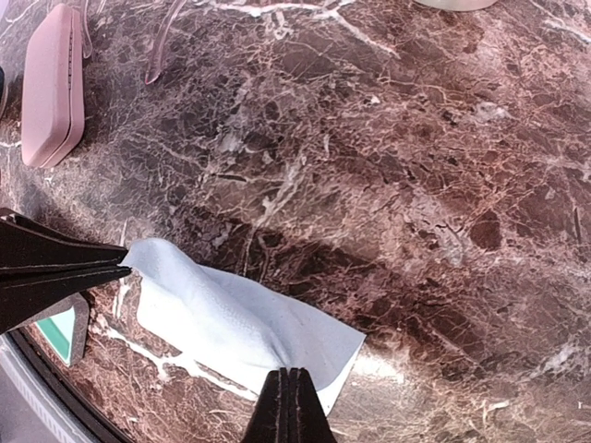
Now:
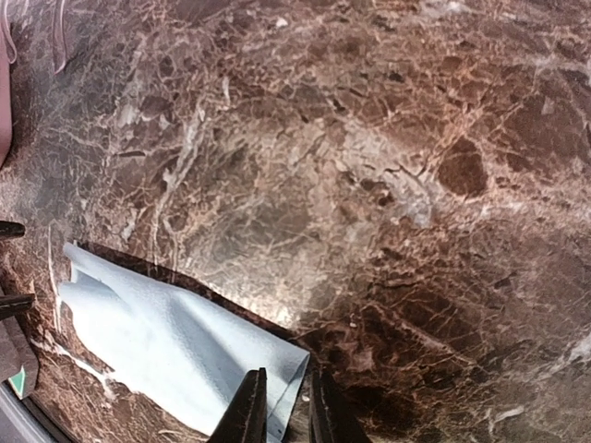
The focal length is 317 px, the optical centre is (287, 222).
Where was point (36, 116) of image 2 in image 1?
[117, 118]
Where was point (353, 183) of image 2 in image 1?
[413, 231]
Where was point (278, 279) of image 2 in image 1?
[350, 292]
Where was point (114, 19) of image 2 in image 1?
[215, 50]
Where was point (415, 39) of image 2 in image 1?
[469, 134]
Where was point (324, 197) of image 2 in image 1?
[392, 238]
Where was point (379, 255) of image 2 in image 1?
[424, 282]
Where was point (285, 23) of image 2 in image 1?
[378, 101]
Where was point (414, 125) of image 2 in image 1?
[459, 197]
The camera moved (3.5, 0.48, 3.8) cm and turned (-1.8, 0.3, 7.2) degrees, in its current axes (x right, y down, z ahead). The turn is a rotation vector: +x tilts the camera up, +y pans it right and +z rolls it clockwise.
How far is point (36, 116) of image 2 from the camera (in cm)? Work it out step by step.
Same point in image 1: (117, 118)
Lens distortion: too large to triangulate
Estimated depth ≈ 15.6 cm
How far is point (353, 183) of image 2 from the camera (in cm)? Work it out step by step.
Same point in image 1: (413, 231)
Lens distortion: too large to triangulate
Estimated depth ≈ 9.5 cm
